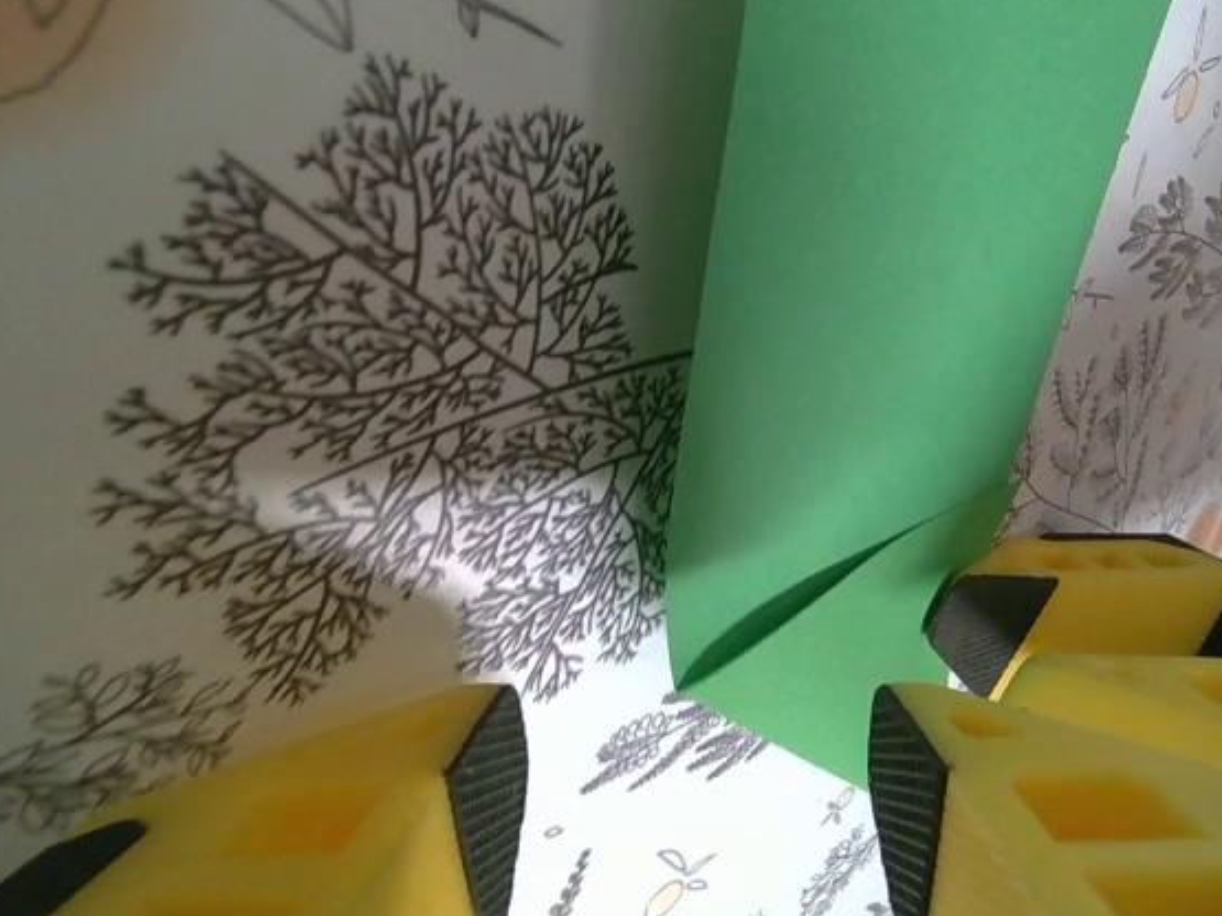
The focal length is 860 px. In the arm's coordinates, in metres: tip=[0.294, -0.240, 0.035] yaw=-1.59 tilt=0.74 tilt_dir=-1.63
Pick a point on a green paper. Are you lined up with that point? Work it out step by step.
Green paper: pixel (802, 683)
Where the gripper would land if it went straight down: (587, 631)
Gap right in the picture ≈ 0.038 m
Gap up in the picture ≈ -0.030 m
Picture right, in the arm's axes = (cos(yaw), sin(yaw)) = (cos(-1.59), sin(-1.59)) = (-0.019, -1.000)
Picture up, in the arm's axes = (-sin(yaw), cos(yaw)) = (1.000, -0.019)
Move = gap right × picture right + gap up × picture up = 0.038 × (-0.019, -1.000) + (-0.030) × (1.000, -0.019) = (-0.031, -0.037) m
New position = tip + move = (0.294, -0.240) + (-0.031, -0.037) = (0.263, -0.277) m
Distance to move = √((-0.031)² + (-0.037)²) = 0.048 m
Lined up (within 0.02 m)? 0.048 ≥ 0.02, so no
